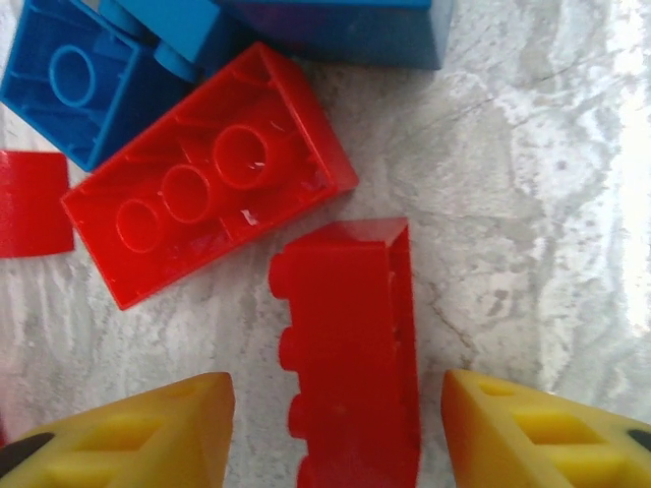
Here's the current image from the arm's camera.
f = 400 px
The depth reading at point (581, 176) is 8.3 centimetres.
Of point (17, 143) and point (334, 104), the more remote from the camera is point (17, 143).
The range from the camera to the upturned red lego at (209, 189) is 8.3 centimetres.
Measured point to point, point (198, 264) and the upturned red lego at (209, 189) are 1.8 centimetres apart.
